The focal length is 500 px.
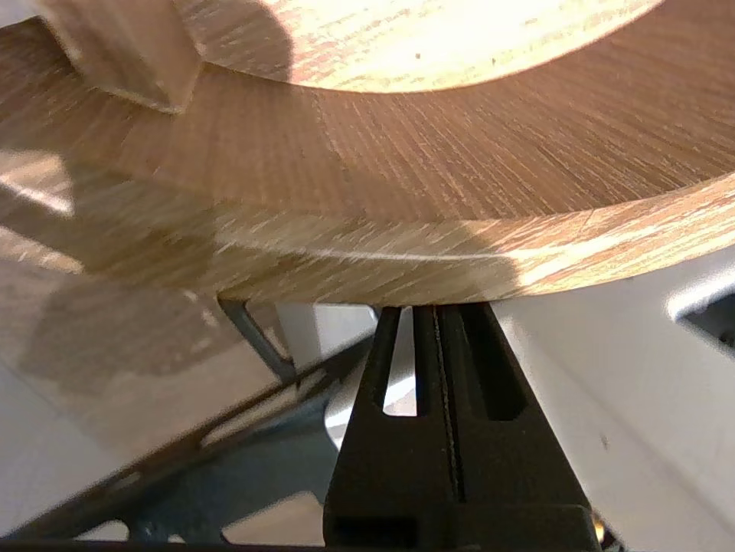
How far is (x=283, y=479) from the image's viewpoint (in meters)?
0.249

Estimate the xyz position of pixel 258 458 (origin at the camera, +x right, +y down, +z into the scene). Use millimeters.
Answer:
(-53, 89, 245)

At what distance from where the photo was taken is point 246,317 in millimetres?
536

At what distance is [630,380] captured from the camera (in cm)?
16.9

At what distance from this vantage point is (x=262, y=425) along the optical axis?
0.797 feet

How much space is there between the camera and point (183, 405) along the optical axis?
0.893 meters

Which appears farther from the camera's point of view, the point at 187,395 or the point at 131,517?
the point at 187,395

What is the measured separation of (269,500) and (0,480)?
0.676 meters

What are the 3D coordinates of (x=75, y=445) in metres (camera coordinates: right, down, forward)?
(-0.495, 0.287, 0.860)

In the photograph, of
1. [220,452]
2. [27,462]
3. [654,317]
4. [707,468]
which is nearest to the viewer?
[707,468]

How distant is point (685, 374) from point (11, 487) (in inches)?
34.48

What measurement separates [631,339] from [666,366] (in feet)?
0.066

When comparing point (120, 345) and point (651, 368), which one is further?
point (120, 345)

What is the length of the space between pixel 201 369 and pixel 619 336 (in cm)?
78.2

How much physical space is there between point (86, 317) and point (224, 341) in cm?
20.5

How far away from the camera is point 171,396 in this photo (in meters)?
0.877

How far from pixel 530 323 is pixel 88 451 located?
2.988 feet

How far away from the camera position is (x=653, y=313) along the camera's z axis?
191mm

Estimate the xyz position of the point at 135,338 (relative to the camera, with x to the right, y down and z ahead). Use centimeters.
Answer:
(-36.6, 9.9, 80.1)

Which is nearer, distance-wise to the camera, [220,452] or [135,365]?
[220,452]

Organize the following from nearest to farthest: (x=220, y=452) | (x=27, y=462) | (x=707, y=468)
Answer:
(x=707, y=468) → (x=220, y=452) → (x=27, y=462)

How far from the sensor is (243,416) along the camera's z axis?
0.865 feet

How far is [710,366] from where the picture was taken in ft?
0.521
